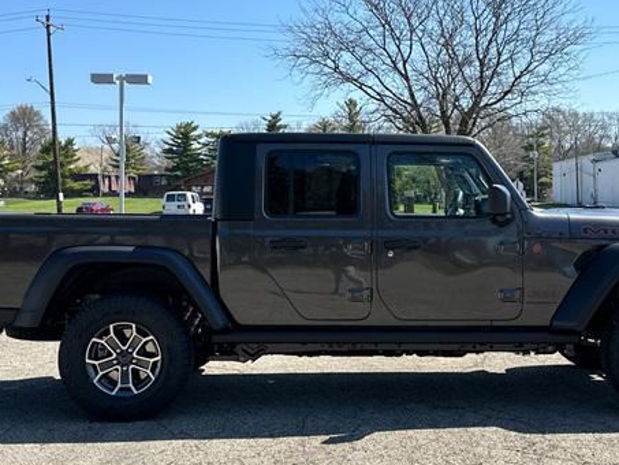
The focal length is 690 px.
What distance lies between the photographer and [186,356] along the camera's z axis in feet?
16.0

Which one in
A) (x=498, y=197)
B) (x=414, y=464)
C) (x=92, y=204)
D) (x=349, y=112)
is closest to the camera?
(x=414, y=464)

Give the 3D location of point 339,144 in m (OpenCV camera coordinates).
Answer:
(0.22, -0.64, 5.05)

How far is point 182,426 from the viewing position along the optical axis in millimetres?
4787

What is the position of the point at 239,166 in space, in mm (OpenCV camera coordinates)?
(-501, -479, 5032)

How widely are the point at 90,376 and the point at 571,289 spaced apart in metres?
3.44

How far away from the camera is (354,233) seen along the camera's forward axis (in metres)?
4.86

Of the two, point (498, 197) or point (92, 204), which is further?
point (92, 204)

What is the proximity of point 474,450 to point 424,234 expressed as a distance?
1506 mm

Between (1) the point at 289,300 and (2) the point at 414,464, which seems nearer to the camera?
(2) the point at 414,464

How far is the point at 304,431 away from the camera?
4592 millimetres

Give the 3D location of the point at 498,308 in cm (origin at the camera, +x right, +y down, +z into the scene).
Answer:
(134, 54, 483)

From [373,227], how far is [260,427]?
1.58m

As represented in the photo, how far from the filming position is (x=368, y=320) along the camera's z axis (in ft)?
16.1

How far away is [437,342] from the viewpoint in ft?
15.6

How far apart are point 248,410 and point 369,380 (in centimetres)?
129

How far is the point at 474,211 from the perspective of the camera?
4889mm

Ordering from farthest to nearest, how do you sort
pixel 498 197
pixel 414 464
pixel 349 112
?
pixel 349 112 → pixel 498 197 → pixel 414 464

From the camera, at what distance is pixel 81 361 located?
486 cm

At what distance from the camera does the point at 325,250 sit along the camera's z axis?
485 cm

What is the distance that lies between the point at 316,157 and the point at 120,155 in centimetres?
2829

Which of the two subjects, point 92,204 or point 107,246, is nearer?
point 107,246

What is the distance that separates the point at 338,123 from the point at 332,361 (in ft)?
89.3
